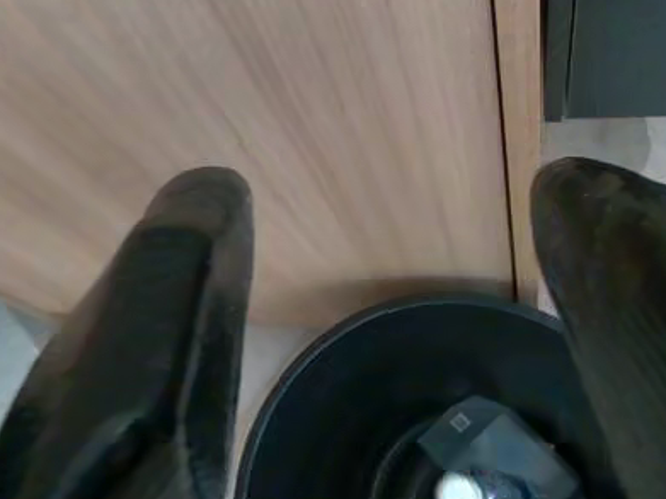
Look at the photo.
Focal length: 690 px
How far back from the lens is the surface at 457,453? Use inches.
Close to 28.9 in.
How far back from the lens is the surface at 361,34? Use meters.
The depth is 0.247 m.
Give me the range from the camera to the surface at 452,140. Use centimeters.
Maybe 31.1 cm.
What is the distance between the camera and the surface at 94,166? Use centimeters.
Depth: 39.7 cm.
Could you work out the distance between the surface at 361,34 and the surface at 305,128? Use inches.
Somewhere around 3.1 in.
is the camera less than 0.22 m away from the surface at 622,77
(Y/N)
N.
